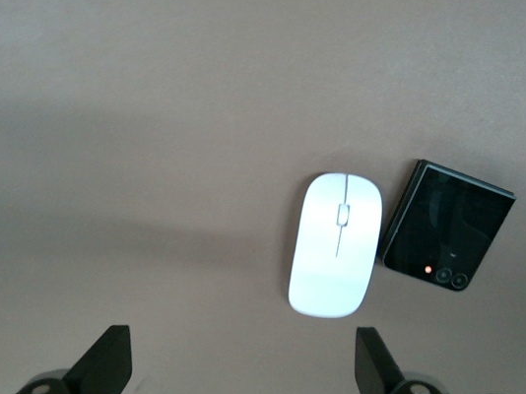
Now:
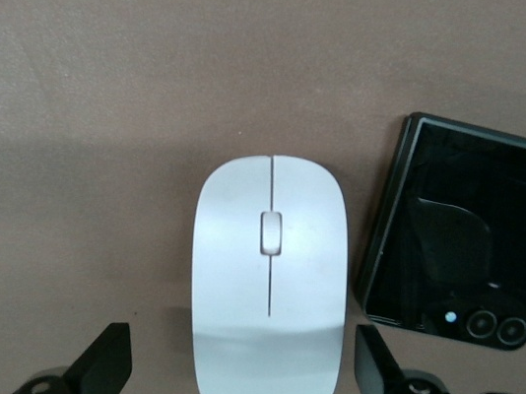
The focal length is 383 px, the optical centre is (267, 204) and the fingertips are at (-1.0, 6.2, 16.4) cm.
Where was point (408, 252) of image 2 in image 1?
[410, 232]
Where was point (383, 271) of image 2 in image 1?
[396, 241]
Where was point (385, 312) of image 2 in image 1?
[394, 264]
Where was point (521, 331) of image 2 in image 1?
[464, 281]
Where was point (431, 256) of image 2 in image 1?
[422, 236]
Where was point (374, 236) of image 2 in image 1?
[393, 222]
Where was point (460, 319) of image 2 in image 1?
[432, 271]
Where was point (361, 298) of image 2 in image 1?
[382, 255]
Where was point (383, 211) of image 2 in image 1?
[400, 209]
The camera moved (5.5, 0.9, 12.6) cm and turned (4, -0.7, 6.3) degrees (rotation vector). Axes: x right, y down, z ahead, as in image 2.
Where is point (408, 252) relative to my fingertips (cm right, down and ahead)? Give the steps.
Match in image 1: (410, 232)
Lens distortion: small
Without the rotation = (410, 232) rotated by (-4, 0.7, -6.3) degrees = (420, 243)
Disparity in x = 420 − 408 = 12 px
Pixels from centre = 420 − 267 = 153 px
Depth = (focal length × move right − pixels from centre × move ahead) ÷ disparity = (383 × 5.5 − 153 × 12.6) ÷ 12 = (2106.5 − 1927.8) ÷ 12 = 178.7 ÷ 12 = 14.9 cm
Right of the camera = (x − centre x) × depth ÷ focal length = (408 − 267) × 14.9 ÷ 383 = 5.5 cm
Down from the camera = (y − centre y) × depth ÷ focal length = (252 − 204) × 14.9 ÷ 383 = 1.9 cm
From the fingertips = (right, down, depth) − fingertips = (5.5, 1.9, 14.9) − (-1.0, 6.2, 16.4) = (6.5, -4.3, -1.5) cm
Would closing now pinch that exact spot? no
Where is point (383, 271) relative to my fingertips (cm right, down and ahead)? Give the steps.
Match in image 1: (396, 241)
Lens distortion: small
Without the rotation = (396, 241) rotated by (-4, 0.7, -6.3) degrees = (407, 253)
Disparity in x = 407 − 383 = 24 px
Pixels from centre = 407 − 267 = 140 px
Depth = (focal length × move right − pixels from centre × move ahead) ÷ disparity = (383 × 5.5 − 140 × 12.6) ÷ 24 = (2106.5 − 1764) ÷ 24 = 342.5 ÷ 24 = 14.3 cm
Right of the camera = (x − centre x) × depth ÷ focal length = (383 − 267) × 14.3 ÷ 383 = 4.3 cm
Down from the camera = (y − centre y) × depth ÷ focal length = (271 − 204) × 14.3 ÷ 383 = 2.5 cm
From the fingertips = (right, down, depth) − fingertips = (4.3, 2.5, 14.3) − (-1.0, 6.2, 16.4) = (5.3, -3.7, -2.1) cm
Would closing now pinch that exact spot? no
